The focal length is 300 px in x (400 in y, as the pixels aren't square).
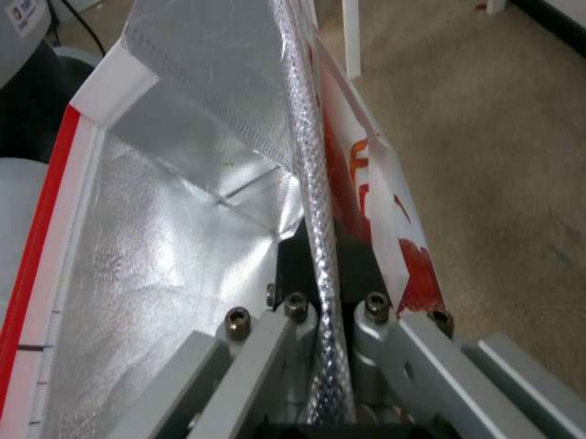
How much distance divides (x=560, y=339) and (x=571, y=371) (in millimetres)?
44

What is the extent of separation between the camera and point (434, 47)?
1025 mm

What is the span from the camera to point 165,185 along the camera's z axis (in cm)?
26.5

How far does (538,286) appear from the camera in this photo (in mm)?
593

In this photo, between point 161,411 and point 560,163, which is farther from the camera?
point 560,163

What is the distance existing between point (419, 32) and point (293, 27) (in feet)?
3.852

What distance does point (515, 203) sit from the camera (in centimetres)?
68.7

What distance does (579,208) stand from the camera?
25.25 inches

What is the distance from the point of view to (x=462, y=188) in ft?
2.440

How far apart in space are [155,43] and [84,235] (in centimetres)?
12.3

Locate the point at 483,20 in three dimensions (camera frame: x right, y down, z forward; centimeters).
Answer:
(67.3, -53.1, 101.2)

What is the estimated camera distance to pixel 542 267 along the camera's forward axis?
607 millimetres

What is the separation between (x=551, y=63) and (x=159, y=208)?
110.4 cm

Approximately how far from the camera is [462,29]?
40.29 inches

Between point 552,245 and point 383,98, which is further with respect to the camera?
point 383,98

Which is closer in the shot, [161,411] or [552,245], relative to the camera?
[161,411]

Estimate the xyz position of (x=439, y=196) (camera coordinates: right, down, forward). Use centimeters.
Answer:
(38.1, -5.2, 75.2)

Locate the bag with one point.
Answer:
[184,244]
